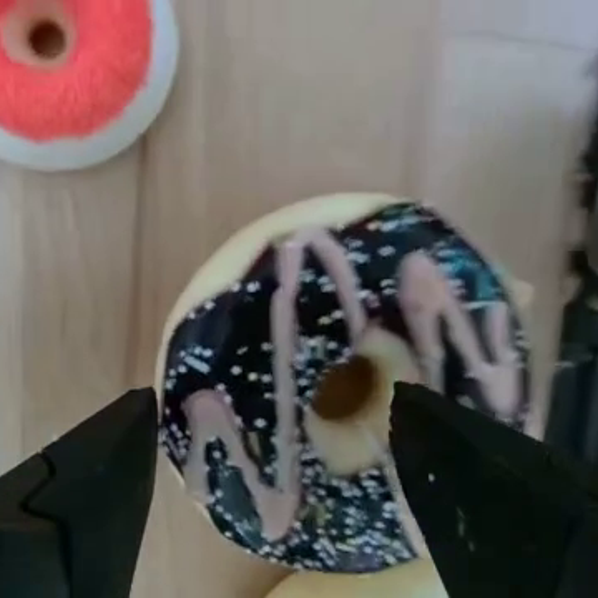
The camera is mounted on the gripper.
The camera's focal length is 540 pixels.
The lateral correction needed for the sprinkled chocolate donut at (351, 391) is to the right.
